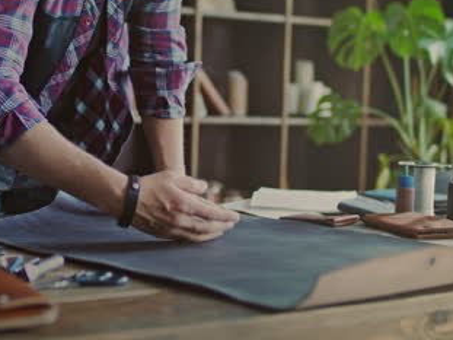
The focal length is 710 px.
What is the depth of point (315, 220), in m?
1.239
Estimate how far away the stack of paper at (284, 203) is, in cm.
153.2
